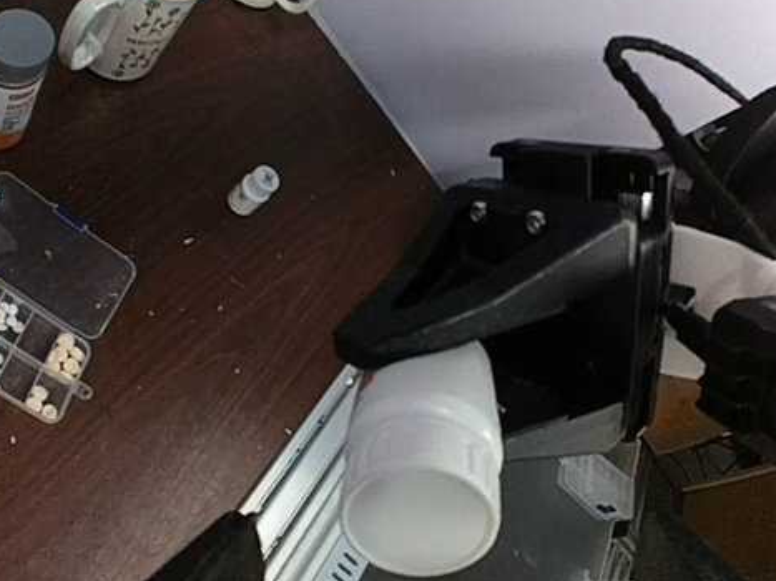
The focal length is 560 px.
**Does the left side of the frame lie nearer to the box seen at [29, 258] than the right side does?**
yes

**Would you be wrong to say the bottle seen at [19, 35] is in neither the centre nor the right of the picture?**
no

